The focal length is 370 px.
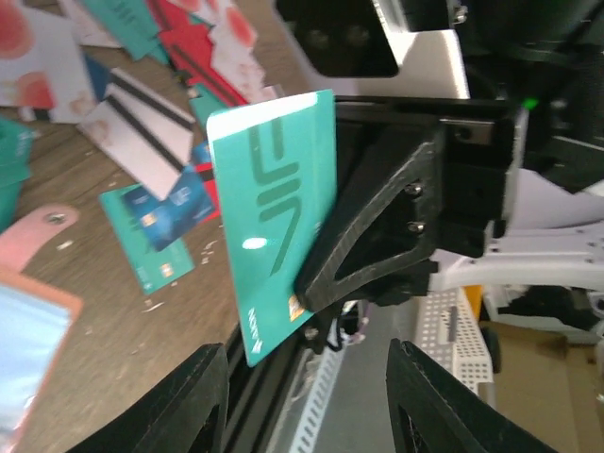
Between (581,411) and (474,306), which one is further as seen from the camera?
(581,411)

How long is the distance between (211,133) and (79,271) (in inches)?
8.54

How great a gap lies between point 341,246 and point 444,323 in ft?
2.110

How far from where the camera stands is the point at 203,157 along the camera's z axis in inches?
14.79

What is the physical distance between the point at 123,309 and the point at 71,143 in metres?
0.127

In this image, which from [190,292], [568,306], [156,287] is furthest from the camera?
[568,306]

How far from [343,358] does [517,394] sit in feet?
10.634

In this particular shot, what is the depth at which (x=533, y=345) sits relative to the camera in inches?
127.32

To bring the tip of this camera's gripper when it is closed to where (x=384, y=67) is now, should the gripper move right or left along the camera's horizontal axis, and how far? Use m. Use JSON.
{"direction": "right", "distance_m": 0.028}

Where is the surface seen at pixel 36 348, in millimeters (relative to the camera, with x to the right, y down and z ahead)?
(-161, 71, 219)

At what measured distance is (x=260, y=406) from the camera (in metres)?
0.362

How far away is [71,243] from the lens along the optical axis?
25.4 centimetres

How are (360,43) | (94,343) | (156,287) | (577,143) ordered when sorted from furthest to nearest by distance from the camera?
1. (156,287)
2. (94,343)
3. (577,143)
4. (360,43)

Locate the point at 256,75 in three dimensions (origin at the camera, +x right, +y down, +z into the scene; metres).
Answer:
(-0.065, -0.203, 0.483)

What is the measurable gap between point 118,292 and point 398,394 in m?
0.248

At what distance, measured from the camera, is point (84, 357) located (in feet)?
0.802

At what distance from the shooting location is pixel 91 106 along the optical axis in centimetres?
28.7

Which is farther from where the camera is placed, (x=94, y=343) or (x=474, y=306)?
(x=474, y=306)

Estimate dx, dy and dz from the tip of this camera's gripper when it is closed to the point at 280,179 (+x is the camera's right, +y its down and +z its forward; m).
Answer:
(-0.008, -0.050, 0.021)

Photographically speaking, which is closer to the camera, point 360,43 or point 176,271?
point 360,43

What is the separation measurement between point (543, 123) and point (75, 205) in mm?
309

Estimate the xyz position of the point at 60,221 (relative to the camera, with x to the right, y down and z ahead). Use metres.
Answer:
(-0.168, -0.006, 0.251)

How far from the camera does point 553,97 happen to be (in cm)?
20.5

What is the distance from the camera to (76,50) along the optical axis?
288 mm

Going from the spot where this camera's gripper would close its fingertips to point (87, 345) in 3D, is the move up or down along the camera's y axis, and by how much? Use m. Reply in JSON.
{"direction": "down", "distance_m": 0.044}

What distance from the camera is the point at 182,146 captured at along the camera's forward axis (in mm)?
356

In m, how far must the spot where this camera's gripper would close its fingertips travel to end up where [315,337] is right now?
0.358
